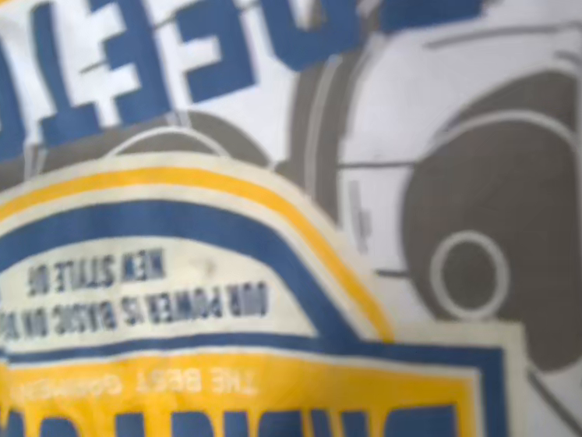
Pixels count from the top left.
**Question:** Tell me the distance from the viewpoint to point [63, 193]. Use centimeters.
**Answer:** 12.4 centimetres

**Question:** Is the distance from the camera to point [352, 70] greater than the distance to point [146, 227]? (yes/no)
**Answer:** no

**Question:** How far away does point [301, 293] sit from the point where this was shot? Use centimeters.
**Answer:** 8.9 centimetres

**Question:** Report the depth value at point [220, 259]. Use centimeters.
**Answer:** 10.1 centimetres

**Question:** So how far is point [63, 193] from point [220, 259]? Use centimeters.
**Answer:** 4.3 centimetres

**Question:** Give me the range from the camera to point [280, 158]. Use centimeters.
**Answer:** 8.7 centimetres

